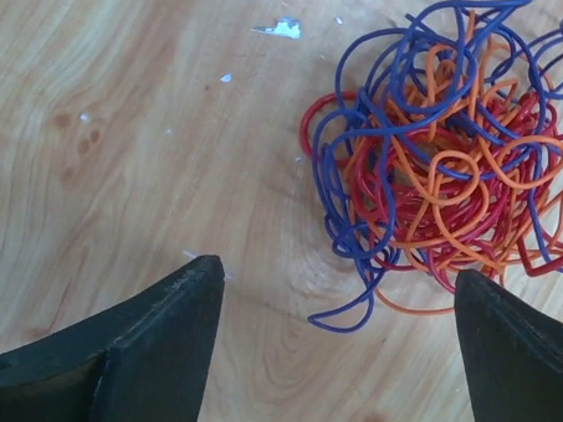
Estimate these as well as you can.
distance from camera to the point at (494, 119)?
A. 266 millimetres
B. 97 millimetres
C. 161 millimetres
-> C
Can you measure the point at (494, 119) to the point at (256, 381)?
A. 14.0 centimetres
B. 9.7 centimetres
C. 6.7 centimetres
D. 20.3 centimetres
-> A
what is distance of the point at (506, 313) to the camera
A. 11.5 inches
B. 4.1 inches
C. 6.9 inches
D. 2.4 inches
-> B
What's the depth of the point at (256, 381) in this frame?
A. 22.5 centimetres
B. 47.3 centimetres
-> A
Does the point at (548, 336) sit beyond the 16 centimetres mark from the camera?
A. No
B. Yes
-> A
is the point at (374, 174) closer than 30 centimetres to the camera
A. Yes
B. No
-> A
